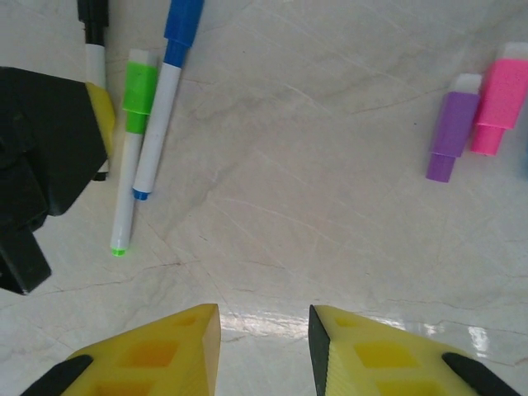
Input: If the purple cap near [450, 136] were slid sideways to the farther side edge of the photo, which edge would it reach, right or left?
Output: left
Input: Does the purple cap near [450, 136] fall inside the right half of the frame?
Output: yes
Input: In a sideways sweep starting at the far right edge of the camera view, does the gripper line up with the pink cap near [500, 103] before or after its current spot?
Output: before
